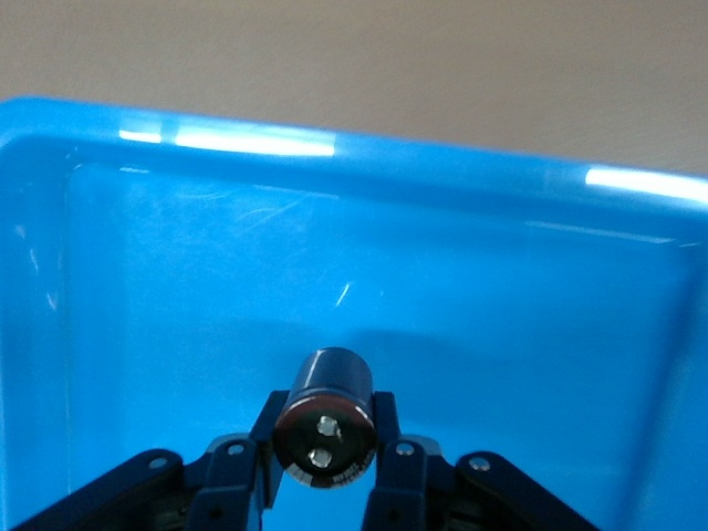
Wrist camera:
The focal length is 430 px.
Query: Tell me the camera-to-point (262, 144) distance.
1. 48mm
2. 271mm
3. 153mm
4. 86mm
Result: 3
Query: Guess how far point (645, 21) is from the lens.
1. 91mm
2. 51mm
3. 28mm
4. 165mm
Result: 4
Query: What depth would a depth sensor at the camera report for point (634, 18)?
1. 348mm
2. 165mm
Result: 2
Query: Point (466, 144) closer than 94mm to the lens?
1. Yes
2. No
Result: 2
